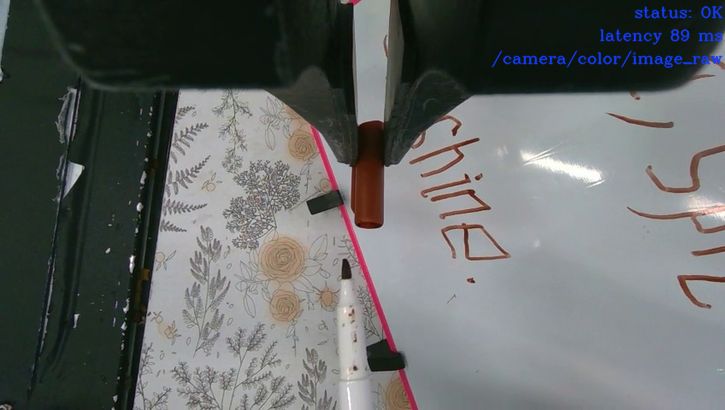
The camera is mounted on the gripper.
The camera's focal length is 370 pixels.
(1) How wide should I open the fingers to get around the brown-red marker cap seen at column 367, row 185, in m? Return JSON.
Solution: {"result_m": 0.012}
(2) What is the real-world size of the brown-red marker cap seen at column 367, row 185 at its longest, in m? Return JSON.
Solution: {"result_m": 0.040}
